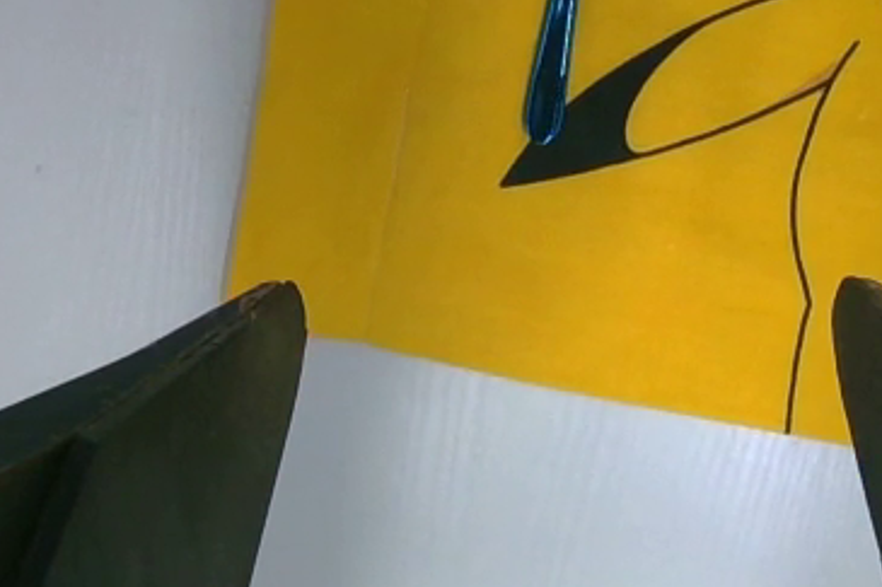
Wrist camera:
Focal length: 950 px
> Robot self-check: advance 7.2 cm in gripper direction; still short of the yellow placemat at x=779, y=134?
yes
> left or right of the gripper, the yellow placemat?
right
